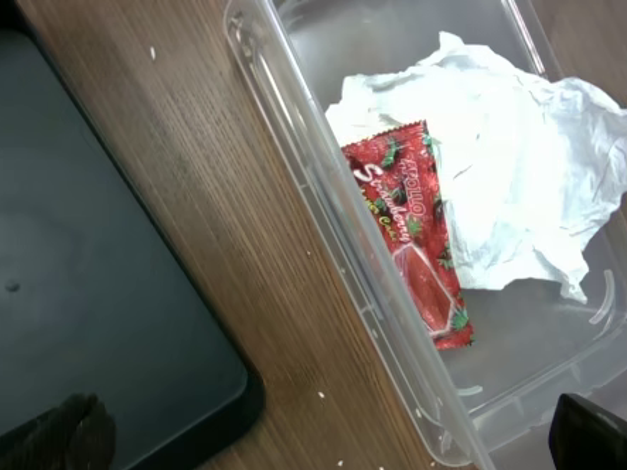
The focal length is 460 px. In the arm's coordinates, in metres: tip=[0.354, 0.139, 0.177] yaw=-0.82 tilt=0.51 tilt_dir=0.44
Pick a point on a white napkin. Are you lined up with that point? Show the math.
White napkin: at (544, 150)
Spot straight below the gripper: (277, 318)
Gap right in the picture ~ 0.162 m
Gap up in the picture ~ 0.106 m
Picture right, in the arm's axes = (cos(yaw), sin(yaw)) = (cos(-0.82), sin(-0.82)) = (0.682, -0.731)
Picture up, in the arm's axes = (-sin(yaw), cos(yaw)) = (0.731, 0.682)
Move = gap right * picture right + gap up * picture up = 0.162 * (0.682, -0.731) + 0.106 * (0.731, 0.682) = (0.188, -0.046) m
Target = tip + move = (0.354, 0.139) + (0.188, -0.046) = (0.542, 0.093) m
Length of the move = sqrt(0.188**2 + (-0.046)**2) = 0.194 m
Lined up (within 0.02 m)? 0.194 >= 0.02, so no
